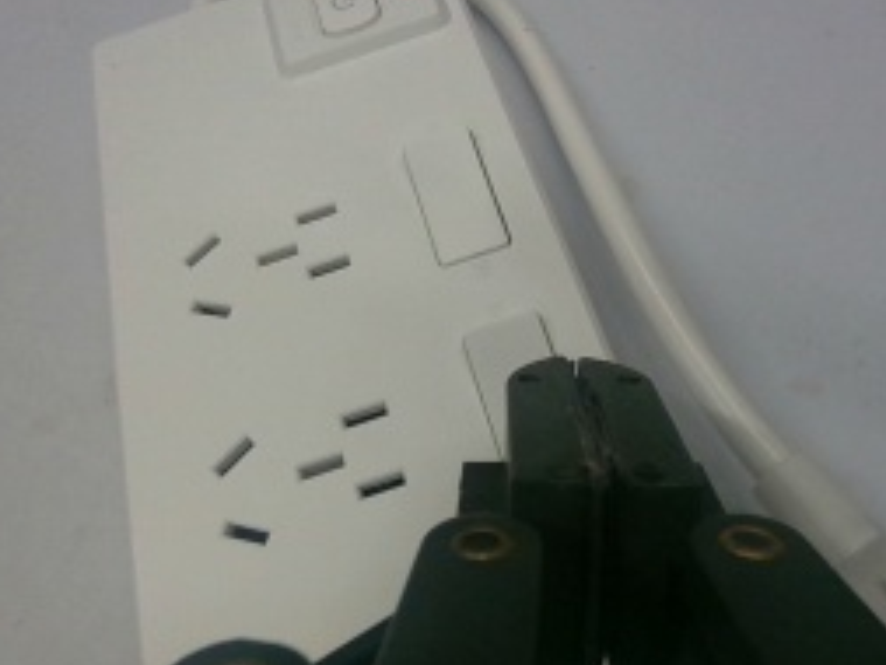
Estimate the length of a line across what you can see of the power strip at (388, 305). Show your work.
Actual size ~ 8.7 cm
Endpoints: (117, 331), (580, 288)
Size in pixels = sqrt((580 - 117)**2 + (331 - 288)**2) = 465 px
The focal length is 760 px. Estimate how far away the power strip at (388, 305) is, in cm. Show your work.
Depth = focal length * actual size / size in pixels = 760 * 8.7 / 465 = 14.2 cm
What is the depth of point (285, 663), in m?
0.060
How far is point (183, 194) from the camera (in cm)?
15.4
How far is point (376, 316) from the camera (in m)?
0.135
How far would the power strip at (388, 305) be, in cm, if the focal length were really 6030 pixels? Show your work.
Depth = focal length * actual size / size in pixels = 6030 * 8.7 / 465 = 112.8 cm
